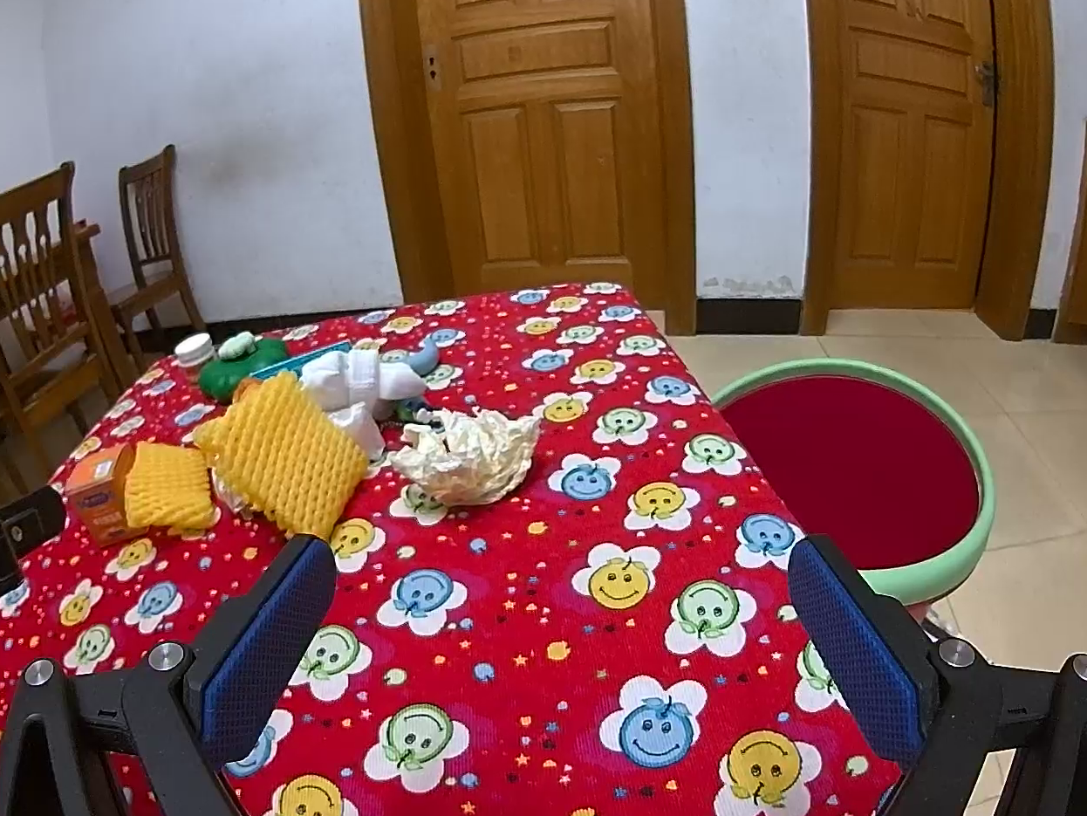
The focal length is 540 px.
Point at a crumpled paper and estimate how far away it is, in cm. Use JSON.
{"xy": [468, 456], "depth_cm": 26.2}
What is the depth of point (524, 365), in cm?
41.3
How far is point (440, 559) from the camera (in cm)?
24.3
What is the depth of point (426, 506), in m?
0.281
